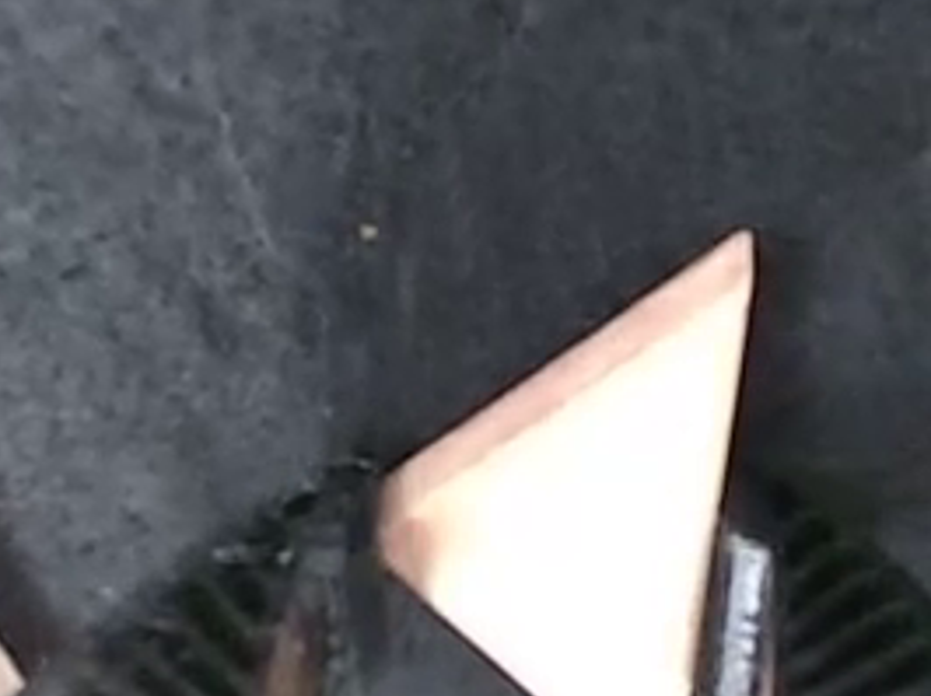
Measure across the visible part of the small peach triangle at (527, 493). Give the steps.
Real size ≈ 2.4 cm
Edge pixels: (395, 474), (720, 523)
Size in the image = √((720 - 395)² + (523 - 474)²) = 329 px
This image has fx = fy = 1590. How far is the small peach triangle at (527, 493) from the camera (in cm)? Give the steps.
Distance from the camera = focal length · real size / size in the image = 1590 · 2.4 / 329 = 11.6 cm
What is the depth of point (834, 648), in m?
0.10
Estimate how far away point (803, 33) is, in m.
0.10
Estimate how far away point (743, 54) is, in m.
0.10
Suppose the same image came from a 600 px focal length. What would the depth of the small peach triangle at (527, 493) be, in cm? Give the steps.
Distance from the camera = focal length · real size / size in the image = 600 · 2.4 / 329 = 4.4 cm
